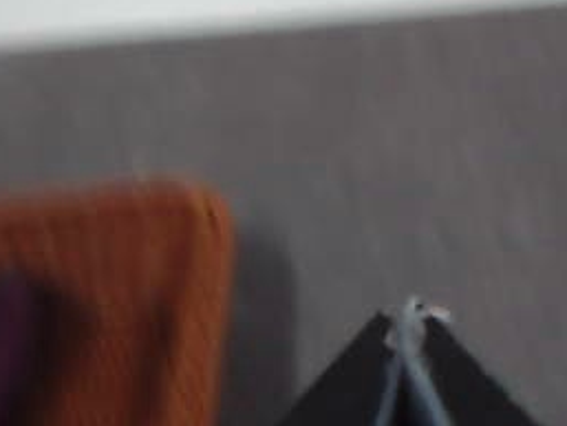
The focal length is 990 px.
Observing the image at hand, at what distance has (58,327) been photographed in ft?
1.56

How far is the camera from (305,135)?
60.6 cm

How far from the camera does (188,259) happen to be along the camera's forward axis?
1.466 feet

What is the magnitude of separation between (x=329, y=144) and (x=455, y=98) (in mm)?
93

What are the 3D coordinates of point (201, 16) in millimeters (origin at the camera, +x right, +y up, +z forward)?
(-60, 144, 735)

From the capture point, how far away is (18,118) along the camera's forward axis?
0.66 m

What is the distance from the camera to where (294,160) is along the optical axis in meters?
0.59

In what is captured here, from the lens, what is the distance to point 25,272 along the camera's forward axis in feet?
1.46

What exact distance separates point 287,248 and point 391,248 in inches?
2.11

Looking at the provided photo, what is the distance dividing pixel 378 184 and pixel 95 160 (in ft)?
0.57

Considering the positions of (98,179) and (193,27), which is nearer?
(98,179)

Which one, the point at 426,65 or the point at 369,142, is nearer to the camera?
the point at 369,142

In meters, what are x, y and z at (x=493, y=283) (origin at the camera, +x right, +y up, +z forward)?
(0.101, -0.035, 0.476)

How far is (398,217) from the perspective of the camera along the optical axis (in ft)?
1.73

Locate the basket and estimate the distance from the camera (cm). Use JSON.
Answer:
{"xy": [111, 277], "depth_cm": 46.9}

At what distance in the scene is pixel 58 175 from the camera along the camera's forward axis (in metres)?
0.60

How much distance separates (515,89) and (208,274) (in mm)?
298

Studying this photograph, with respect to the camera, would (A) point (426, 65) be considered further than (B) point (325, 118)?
Yes
